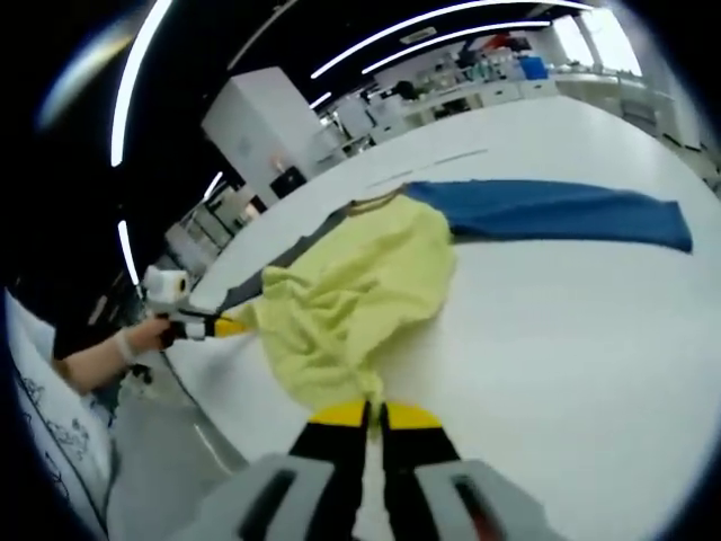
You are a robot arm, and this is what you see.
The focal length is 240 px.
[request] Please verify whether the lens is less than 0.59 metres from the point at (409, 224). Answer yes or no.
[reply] yes
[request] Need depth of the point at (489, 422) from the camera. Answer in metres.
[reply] about 0.114 metres
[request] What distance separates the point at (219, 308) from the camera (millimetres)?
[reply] about 589 millimetres
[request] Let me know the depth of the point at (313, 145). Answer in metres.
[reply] about 2.470 metres
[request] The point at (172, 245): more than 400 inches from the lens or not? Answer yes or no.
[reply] no
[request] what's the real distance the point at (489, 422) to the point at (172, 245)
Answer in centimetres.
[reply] about 598.8 centimetres
